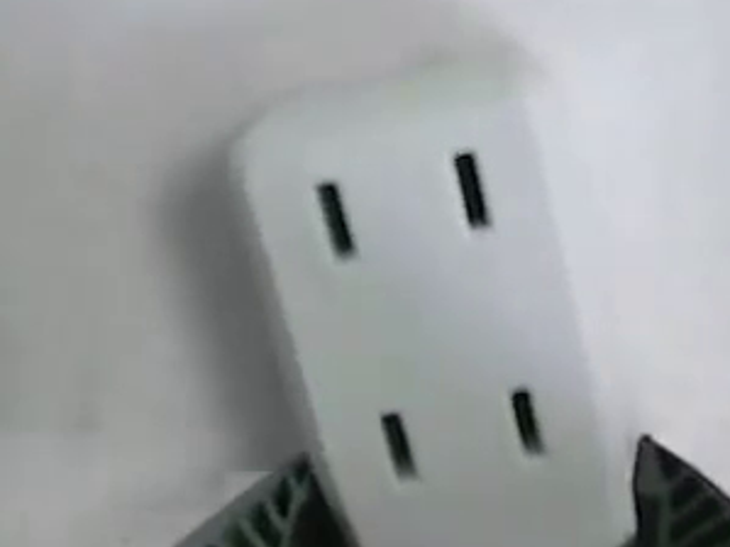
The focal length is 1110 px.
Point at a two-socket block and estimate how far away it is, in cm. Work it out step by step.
Position in the image: (413, 335)
Endpoints: (297, 397), (576, 308)
Size in the image = √((576 - 297)² + (397 - 308)²) = 293 px
Real size ≈ 2.7 cm
Distance from the camera = focal length · real size / size in the image = 1110 · 2.7 / 293 = 10.2 cm
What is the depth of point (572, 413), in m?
0.102
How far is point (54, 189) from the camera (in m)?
0.103
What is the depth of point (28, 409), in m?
0.113
